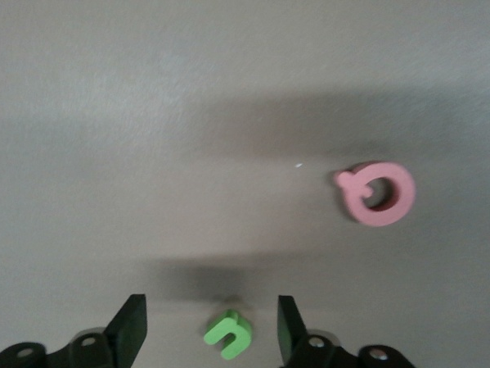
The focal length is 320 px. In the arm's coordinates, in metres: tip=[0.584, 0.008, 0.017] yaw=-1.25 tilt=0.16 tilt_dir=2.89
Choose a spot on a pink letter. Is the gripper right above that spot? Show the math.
Pink letter: at (377, 193)
Spot straight below the gripper: (217, 295)
Gap right in the image ≈ 0.085 m
Gap up in the image ≈ 0.063 m
Image right, in the arm's axes = (cos(yaw), sin(yaw)) = (cos(-1.25), sin(-1.25)) = (0.315, -0.949)
Image up, in the arm's axes = (-sin(yaw), cos(yaw)) = (0.949, 0.315)
Move = gap right × image right + gap up × image up = 0.085 × (0.315, -0.949) + 0.063 × (0.949, 0.315) = (0.087, -0.061) m
New position = tip + move = (0.584, 0.008) + (0.087, -0.061) = (0.671, -0.053) m
Length of the move = √(0.087² + (-0.061)²) = 0.106 m
Lined up (within 0.02 m)? 0.106 ≥ 0.02, so no
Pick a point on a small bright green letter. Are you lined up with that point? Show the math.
Small bright green letter: at (228, 330)
Spot straight below the gripper: (217, 295)
Gap right in the image ≈ 0.006 m
Gap up in the image ≈ -0.019 m
Image right, in the arm's axes = (cos(yaw), sin(yaw)) = (cos(-1.25), sin(-1.25)) = (0.315, -0.949)
Image up, in the arm's axes = (-sin(yaw), cos(yaw)) = (0.949, 0.315)
Move = gap right × image right + gap up × image up = 0.006 × (0.315, -0.949) + (-0.019) × (0.949, 0.315) = (-0.016, -0.012) m
New position = tip + move = (0.584, 0.008) + (-0.016, -0.012) = (0.568, -0.004) m
Length of the move = √((-0.016)² + (-0.012)²) = 0.02000 m
Lined up (within 0.02 m)? 0.02000 ≥ 0.02, so no
